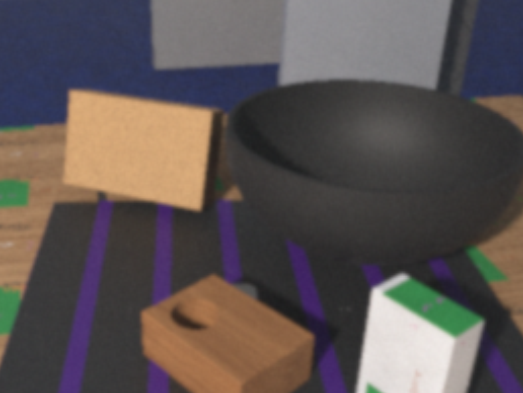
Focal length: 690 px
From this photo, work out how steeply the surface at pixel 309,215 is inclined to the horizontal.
79 degrees

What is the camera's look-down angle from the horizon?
28 degrees

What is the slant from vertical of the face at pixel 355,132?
27 degrees

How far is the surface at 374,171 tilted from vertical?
50 degrees

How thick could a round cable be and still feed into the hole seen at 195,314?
3.1 cm

